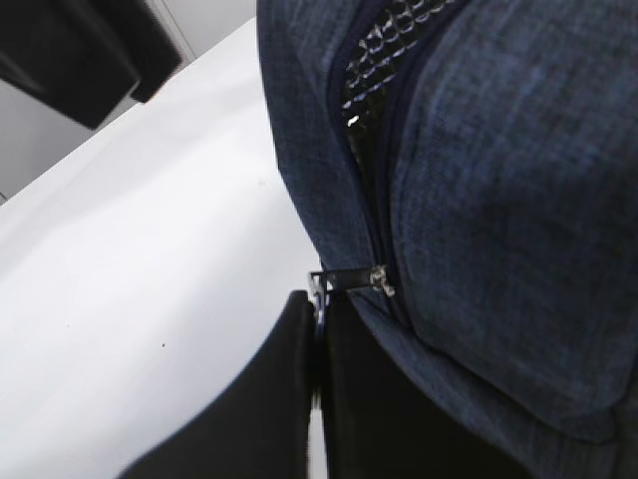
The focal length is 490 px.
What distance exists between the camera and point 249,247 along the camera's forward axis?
36.0cm

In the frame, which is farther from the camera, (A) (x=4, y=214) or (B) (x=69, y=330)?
(A) (x=4, y=214)

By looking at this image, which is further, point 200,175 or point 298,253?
point 200,175

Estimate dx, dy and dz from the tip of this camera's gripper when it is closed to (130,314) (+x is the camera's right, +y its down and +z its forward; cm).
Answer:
(-13.8, 4.2, 23.8)

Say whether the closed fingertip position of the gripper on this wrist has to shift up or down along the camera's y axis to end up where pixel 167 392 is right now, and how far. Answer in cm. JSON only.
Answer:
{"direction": "down", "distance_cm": 7.5}

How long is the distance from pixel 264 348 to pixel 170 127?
562 mm

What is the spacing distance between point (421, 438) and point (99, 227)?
476mm

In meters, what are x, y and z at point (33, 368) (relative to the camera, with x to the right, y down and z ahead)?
(-0.209, 0.107, 0.359)

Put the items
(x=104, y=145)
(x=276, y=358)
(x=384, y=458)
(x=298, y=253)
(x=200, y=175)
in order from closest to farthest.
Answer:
(x=384, y=458), (x=276, y=358), (x=298, y=253), (x=200, y=175), (x=104, y=145)

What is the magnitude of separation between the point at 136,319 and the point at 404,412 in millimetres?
320

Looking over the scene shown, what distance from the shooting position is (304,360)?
0.282 feet

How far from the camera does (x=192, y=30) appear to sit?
95.2 centimetres

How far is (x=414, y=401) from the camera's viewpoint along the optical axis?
73mm

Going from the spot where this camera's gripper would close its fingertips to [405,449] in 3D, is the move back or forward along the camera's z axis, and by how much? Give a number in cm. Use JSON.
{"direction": "back", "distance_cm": 6.0}

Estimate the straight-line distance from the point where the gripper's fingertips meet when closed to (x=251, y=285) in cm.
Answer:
21.3

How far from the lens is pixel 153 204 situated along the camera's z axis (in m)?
0.47

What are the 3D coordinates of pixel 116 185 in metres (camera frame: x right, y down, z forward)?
(-0.225, -0.040, 0.539)

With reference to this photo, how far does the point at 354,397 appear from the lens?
0.244 feet

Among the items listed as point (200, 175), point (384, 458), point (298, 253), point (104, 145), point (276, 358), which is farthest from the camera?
point (104, 145)

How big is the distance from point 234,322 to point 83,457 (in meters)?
0.11

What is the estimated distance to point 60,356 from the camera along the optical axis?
355 mm

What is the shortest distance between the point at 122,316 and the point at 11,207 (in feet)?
1.21

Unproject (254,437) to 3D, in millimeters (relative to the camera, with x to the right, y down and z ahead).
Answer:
(-9, 28, 64)

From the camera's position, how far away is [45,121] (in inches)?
37.18

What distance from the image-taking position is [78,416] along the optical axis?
1.007 ft

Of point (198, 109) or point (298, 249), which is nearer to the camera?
point (298, 249)
